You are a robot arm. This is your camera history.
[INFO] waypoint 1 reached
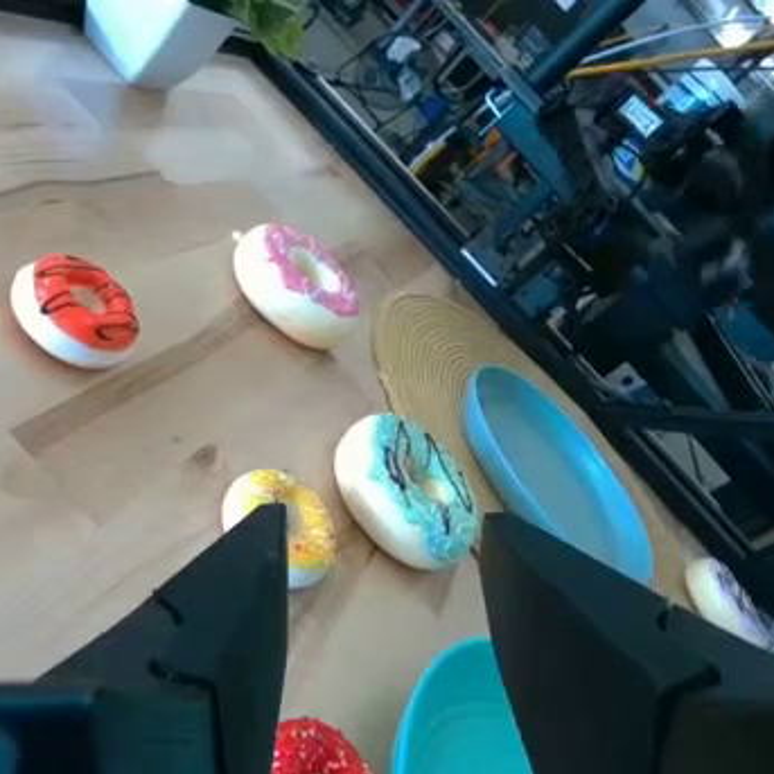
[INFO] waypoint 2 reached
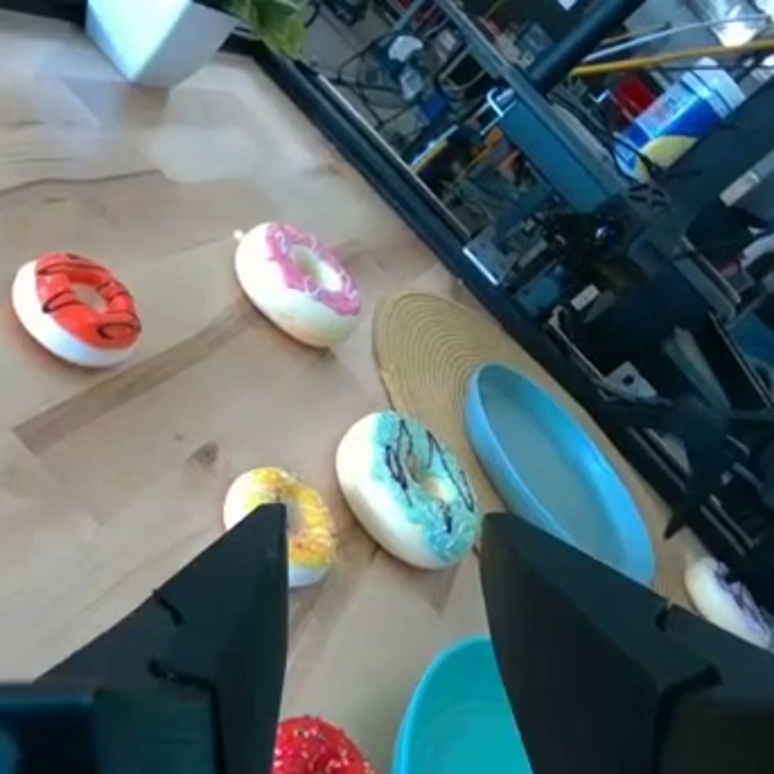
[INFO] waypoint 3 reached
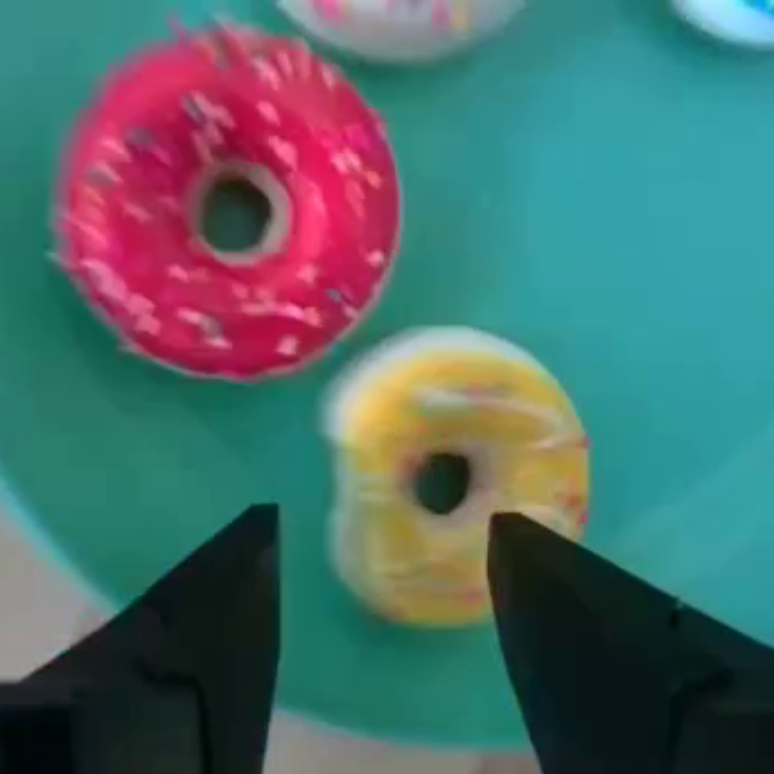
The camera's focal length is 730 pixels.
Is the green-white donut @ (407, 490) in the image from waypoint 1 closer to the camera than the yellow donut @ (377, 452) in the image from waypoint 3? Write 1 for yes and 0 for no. 0
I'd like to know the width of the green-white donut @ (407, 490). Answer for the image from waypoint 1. 8.3 cm
